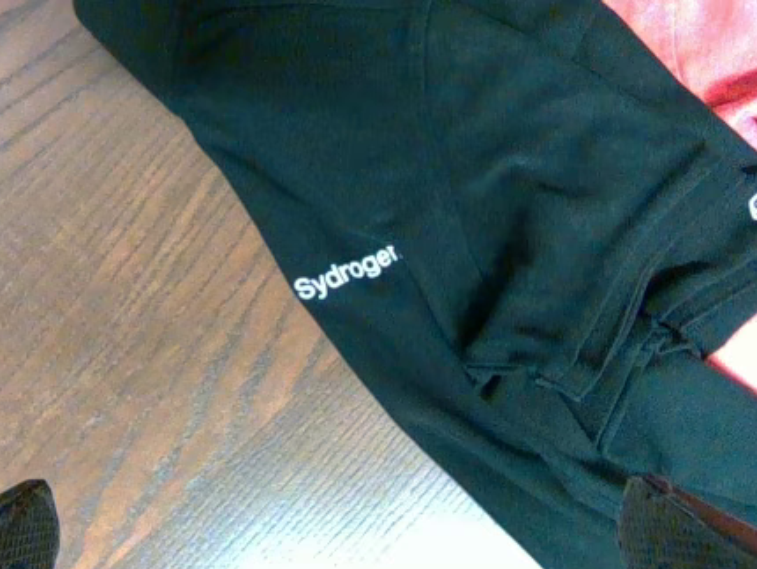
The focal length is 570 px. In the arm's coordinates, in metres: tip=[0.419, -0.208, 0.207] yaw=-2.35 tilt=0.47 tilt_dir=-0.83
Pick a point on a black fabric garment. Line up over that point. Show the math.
Black fabric garment: pixel (504, 196)
Where the gripper would land: (324, 397)
Offset right in the picture ≈ 0.092 m
Offset up in the picture ≈ 0.106 m
Picture right, in the arm's axes = (cos(yaw), sin(yaw)) = (cos(-2.35), sin(-2.35)) = (-0.703, -0.711)
Picture up, in the arm's axes = (-sin(yaw), cos(yaw)) = (0.711, -0.703)
Move = offset right × picture right + offset up × picture up = 0.092 × (-0.703, -0.711) + 0.106 × (0.711, -0.703) = (0.011, -0.140) m
Target = tip + move = (0.419, -0.208) + (0.011, -0.140) = (0.430, -0.348) m
Length of the move = √(0.011² + (-0.140)²) = 0.140 m
Lined up before moving (within 0.02 m)? 0.140 ≥ 0.02, so no
